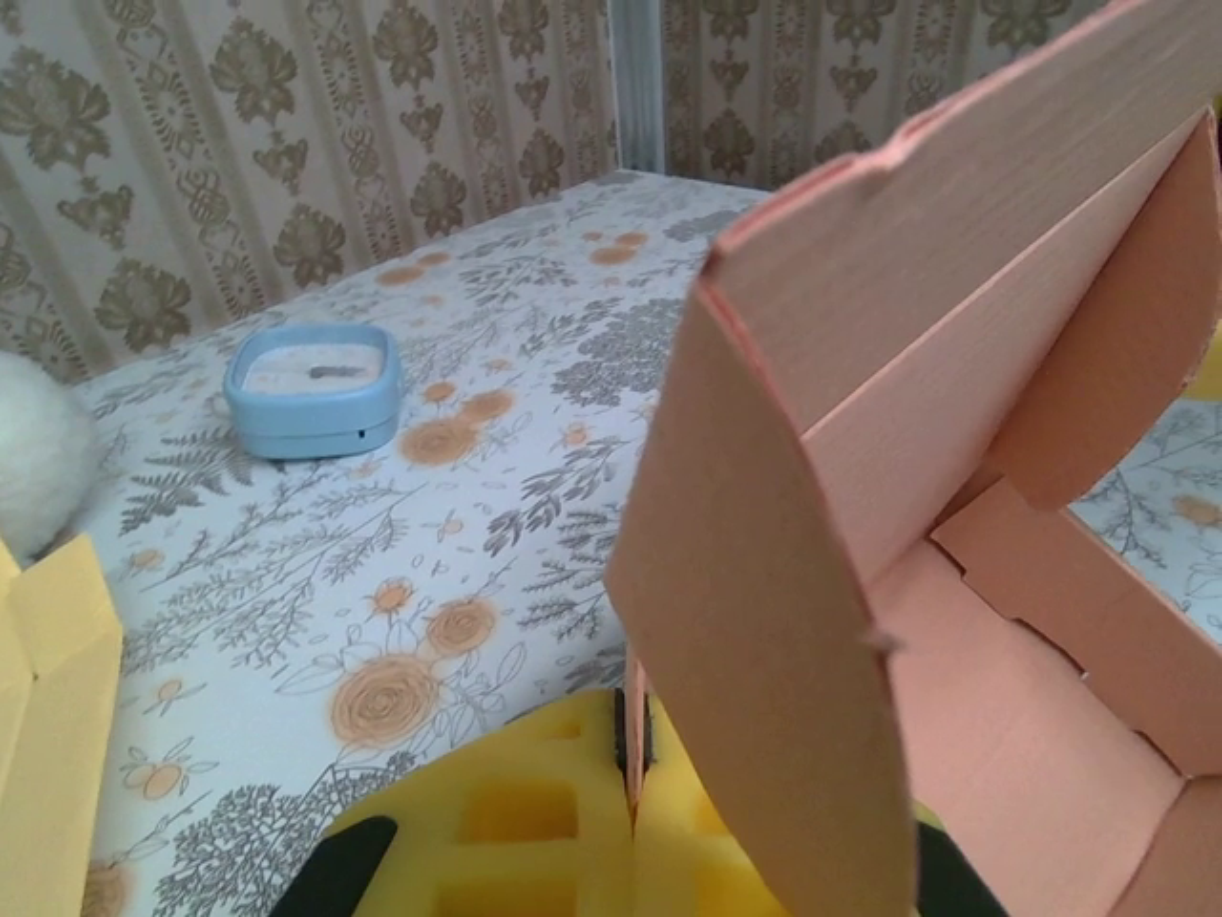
Tell me the width of the alarm clock in the real world. Answer in meters. Reply in plain English. Just about 0.087 meters.
Is the paper box at (871, 650) farther from the camera than the alarm clock, or is it the other way around? Reply in plain English. The alarm clock is further away.
Report the point-to-point distance between the paper box at (871, 650) and the alarm clock at (312, 390). Answer in meters. Reply in plain English. About 0.416 meters.
